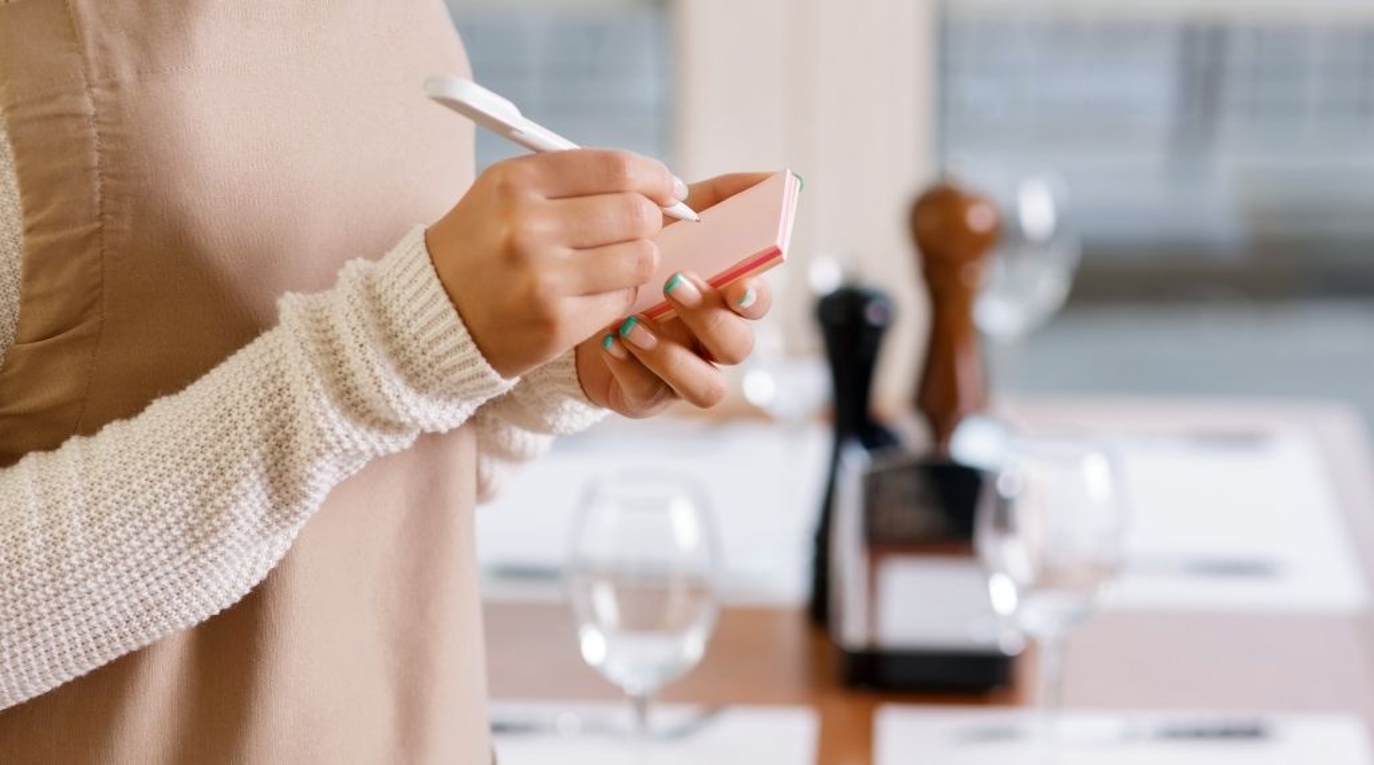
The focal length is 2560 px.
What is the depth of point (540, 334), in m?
1.044
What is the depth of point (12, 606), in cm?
108.5
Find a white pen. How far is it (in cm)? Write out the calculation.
Position in the image: (512, 121)
Opposite edges: (428, 79), (700, 220)
Apparent size = sqrt((700 - 428)**2 + (220 - 79)**2) = 306 px
Physical size ~ 12.2 cm
Depth = focal length * physical size / apparent size = 2560 * 12.2 / 306 = 102.1 cm
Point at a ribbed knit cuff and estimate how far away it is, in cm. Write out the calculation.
Position in the image: (430, 327)
Opposite edges: (388, 253), (476, 401)
Apparent size = sqrt((476 - 388)**2 + (401 - 253)**2) = 172 px
Physical size ~ 7.1 cm
Depth = focal length * physical size / apparent size = 2560 * 7.1 / 172 = 105.7 cm
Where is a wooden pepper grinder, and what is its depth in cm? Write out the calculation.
Position in the image: (951, 303)
Opposite edges: (945, 453), (953, 186)
Apparent size = sqrt((953 - 945)**2 + (453 - 186)**2) = 267 px
Physical size ~ 18.9 cm
Depth = focal length * physical size / apparent size = 2560 * 18.9 / 267 = 181.2 cm
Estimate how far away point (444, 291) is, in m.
1.052
